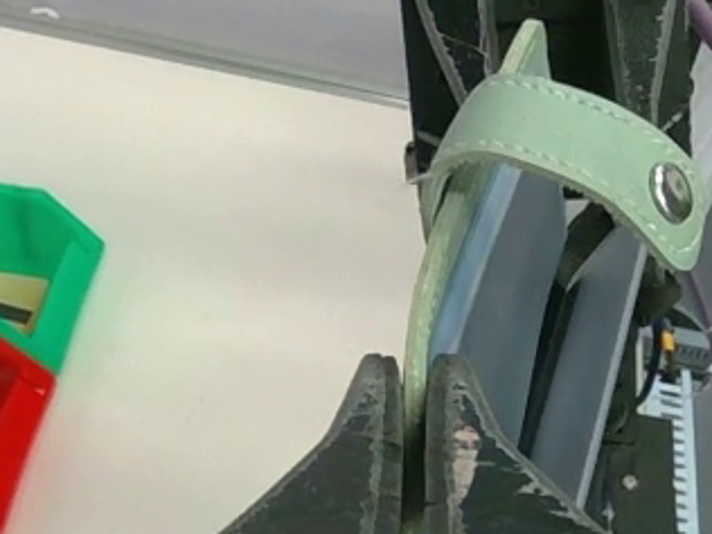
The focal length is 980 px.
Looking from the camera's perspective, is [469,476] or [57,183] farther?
[57,183]

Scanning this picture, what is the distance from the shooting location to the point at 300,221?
32.62 inches

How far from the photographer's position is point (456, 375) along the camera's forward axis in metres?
0.129

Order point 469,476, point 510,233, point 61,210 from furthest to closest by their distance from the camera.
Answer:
1. point 61,210
2. point 510,233
3. point 469,476

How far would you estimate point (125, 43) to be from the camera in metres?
0.987

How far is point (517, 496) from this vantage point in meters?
0.090

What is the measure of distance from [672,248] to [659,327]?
0.670 m

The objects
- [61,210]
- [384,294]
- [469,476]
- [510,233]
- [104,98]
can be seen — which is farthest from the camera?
[104,98]

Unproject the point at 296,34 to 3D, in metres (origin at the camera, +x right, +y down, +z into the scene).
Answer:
(-0.058, -0.233, 0.983)

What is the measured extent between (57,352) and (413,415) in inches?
24.07

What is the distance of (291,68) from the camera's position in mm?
1001

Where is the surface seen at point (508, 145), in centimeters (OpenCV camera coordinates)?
(2.3, -1.8, 14.6)

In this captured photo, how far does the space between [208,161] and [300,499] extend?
2.577 ft

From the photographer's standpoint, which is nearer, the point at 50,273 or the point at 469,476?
the point at 469,476

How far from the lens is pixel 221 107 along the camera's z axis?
35.66 inches

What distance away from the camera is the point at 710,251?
856mm

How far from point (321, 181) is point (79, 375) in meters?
0.268

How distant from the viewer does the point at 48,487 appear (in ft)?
2.168

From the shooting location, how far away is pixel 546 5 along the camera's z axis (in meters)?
0.256

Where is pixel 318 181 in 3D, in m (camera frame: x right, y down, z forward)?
(-0.031, -0.075, 0.859)

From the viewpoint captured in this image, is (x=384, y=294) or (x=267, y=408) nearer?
(x=267, y=408)

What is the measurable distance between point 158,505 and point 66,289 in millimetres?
171

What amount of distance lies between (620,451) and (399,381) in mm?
625
